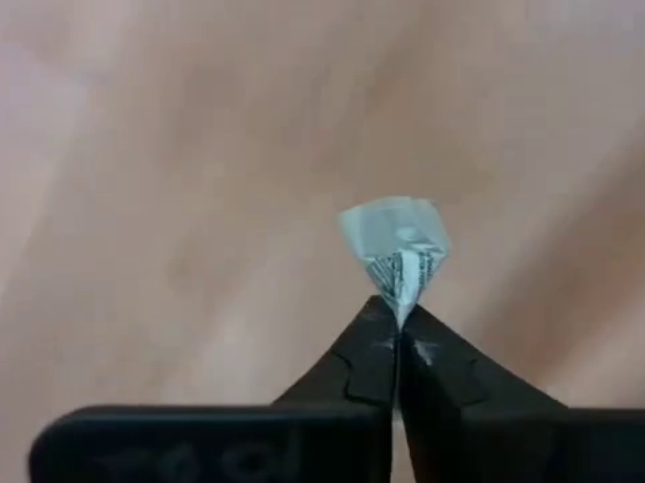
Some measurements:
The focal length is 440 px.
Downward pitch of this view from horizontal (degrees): 68°
